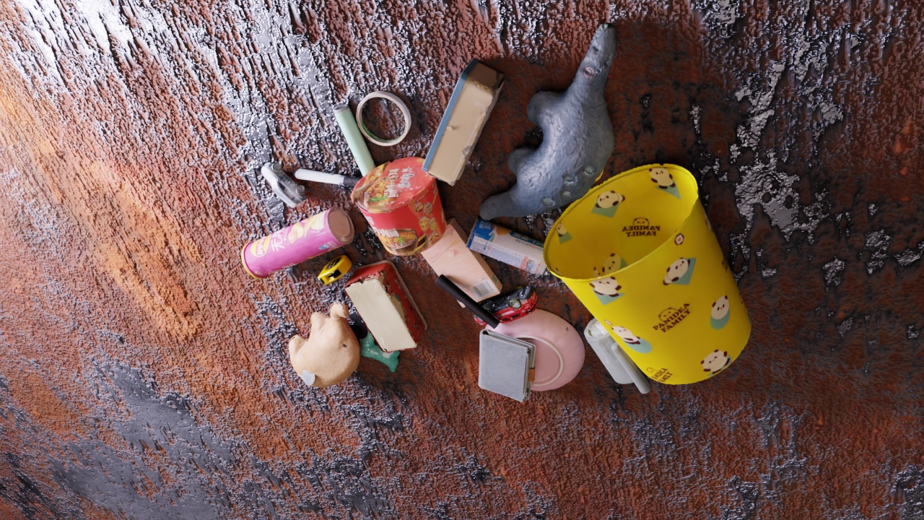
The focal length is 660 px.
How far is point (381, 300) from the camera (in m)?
1.18
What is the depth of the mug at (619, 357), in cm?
110.6
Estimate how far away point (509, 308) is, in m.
1.14
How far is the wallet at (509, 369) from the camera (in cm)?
119.1
